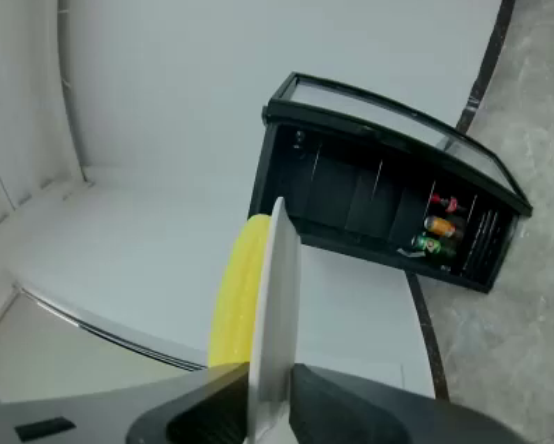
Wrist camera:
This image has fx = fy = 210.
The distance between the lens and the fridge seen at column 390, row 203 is 90.6 cm.
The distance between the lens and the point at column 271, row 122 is 64.4 cm.
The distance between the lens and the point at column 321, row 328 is 86.2 cm.
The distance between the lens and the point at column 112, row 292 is 81.8 cm.
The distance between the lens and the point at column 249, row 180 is 137.3 cm.
